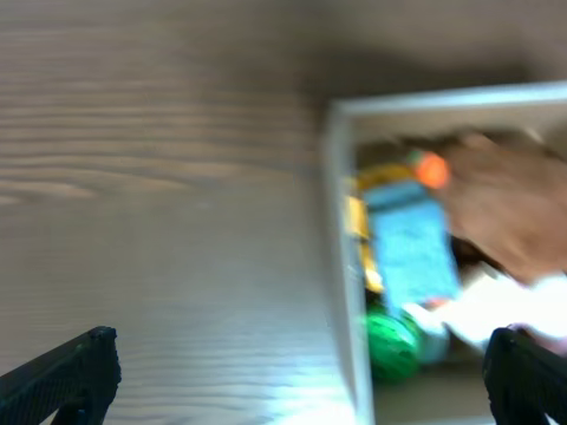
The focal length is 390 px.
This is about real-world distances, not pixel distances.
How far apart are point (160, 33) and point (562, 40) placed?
1.122 feet

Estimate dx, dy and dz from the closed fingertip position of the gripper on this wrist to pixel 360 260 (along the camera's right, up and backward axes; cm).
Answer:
(4.9, 0.2, -15.7)

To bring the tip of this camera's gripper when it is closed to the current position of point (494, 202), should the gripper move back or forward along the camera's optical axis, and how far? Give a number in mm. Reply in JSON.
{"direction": "forward", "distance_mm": 140}

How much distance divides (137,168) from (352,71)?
19.4 centimetres

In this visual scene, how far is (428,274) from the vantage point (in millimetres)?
236

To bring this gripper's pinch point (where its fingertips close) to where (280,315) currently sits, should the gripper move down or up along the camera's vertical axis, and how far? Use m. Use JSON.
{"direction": "down", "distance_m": 0.049}

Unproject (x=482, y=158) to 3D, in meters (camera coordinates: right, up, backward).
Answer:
(0.132, 0.035, -0.248)

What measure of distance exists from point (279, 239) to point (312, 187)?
0.050 m

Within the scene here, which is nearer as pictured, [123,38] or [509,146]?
[509,146]

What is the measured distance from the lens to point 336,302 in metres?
0.308

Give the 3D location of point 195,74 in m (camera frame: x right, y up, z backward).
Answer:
(-0.072, 0.113, -0.318)

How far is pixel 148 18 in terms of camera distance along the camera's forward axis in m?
0.321

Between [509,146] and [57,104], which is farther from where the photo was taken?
[57,104]

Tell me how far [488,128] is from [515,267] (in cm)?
9.9

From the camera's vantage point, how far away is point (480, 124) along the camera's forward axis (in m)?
0.256

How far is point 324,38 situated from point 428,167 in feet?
0.470

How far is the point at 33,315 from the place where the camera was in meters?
0.309

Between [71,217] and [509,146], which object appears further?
[71,217]

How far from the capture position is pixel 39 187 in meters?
0.314

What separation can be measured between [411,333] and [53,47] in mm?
363

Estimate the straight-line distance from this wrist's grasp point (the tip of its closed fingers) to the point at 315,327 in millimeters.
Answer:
221

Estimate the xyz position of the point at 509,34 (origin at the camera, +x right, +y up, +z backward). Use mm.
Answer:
(193, 152, -319)

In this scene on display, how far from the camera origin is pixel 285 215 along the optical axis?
1.022 feet

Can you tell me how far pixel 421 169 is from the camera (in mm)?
264

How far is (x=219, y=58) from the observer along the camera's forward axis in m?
0.319
